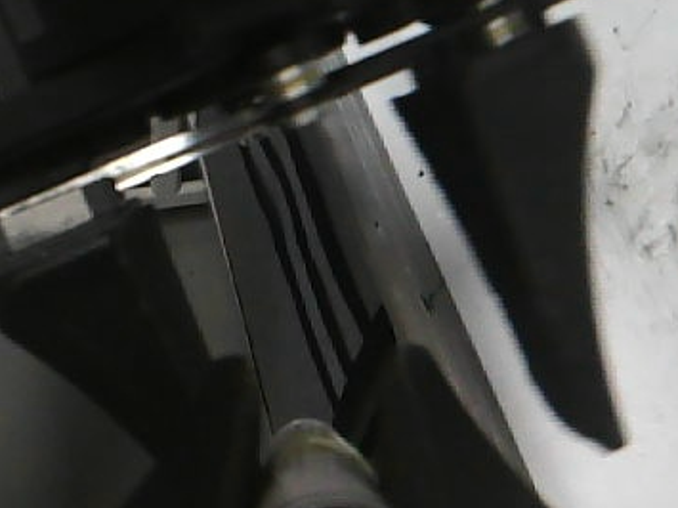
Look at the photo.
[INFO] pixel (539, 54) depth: 14 cm.
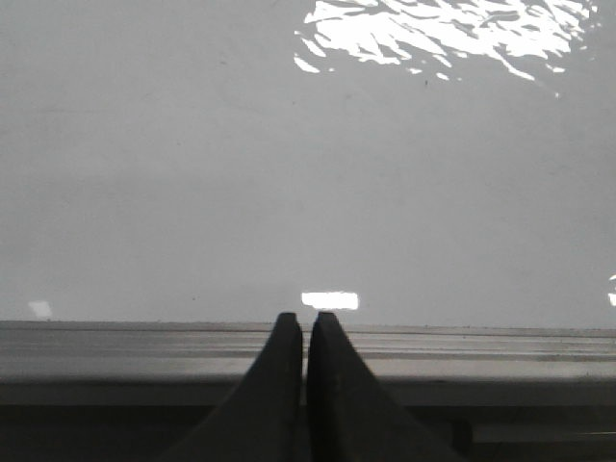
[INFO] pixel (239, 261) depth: 21 cm.
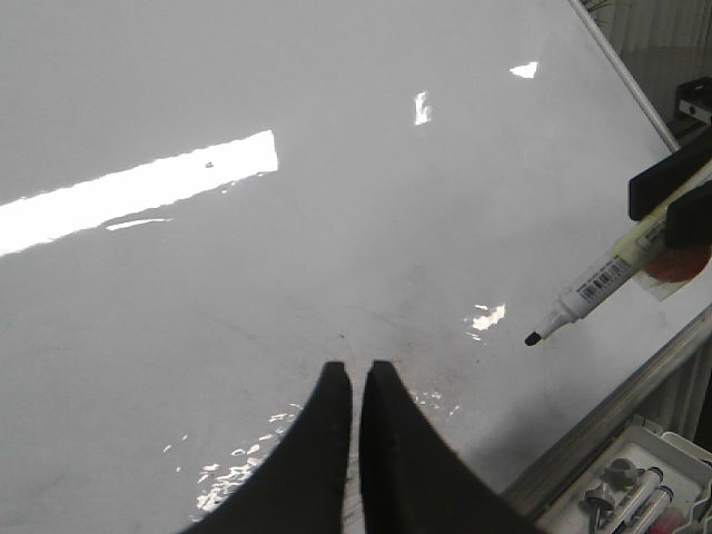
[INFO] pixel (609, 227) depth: 47 cm.
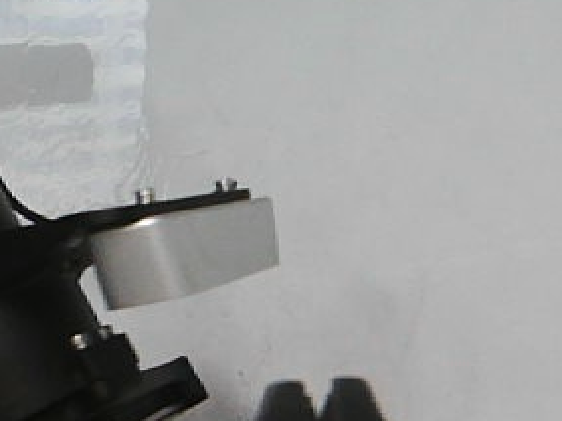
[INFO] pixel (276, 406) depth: 11 cm.
